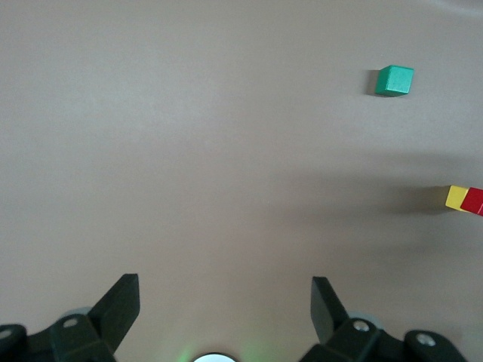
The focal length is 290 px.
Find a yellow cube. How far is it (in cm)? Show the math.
Pixel: (456, 194)
Endpoints: (456, 209), (460, 186)
Span in the image = √((460 - 456)² + (209 - 186)²) = 23 px
Actual span ≈ 5.2 cm
Depth = focal length · actual span / span in the image = 290 · 5.2 / 23 = 65.6 cm
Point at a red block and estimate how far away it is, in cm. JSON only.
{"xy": [472, 204], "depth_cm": 60.0}
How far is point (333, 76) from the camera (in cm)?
62.6
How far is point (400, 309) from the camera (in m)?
0.717
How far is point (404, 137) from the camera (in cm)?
64.8
